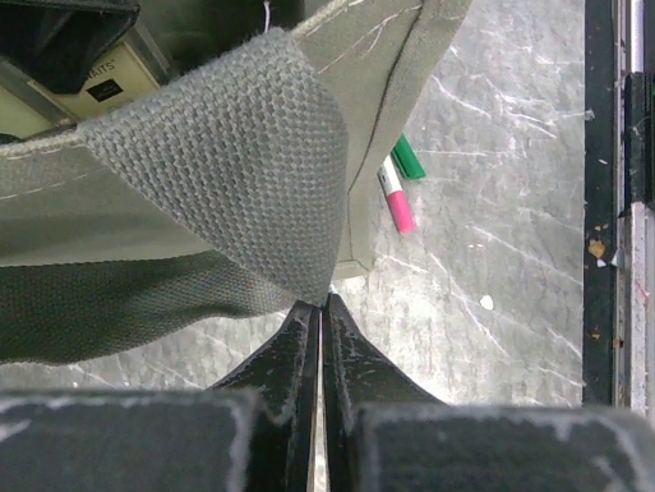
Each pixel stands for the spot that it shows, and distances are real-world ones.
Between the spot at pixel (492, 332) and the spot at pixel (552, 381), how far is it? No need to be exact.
Roughly 55 mm.
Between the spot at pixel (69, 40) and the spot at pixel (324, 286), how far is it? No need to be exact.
Roughly 169 mm.
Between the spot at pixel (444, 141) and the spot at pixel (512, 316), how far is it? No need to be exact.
Roughly 145 mm.
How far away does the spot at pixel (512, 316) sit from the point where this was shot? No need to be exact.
Roughly 371 mm.
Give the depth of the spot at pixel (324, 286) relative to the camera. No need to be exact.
Roughly 126 mm.
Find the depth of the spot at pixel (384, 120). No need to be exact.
Roughly 186 mm.
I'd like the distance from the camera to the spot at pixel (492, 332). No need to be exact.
Roughly 369 mm.
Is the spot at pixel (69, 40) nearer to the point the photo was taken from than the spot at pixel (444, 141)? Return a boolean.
True
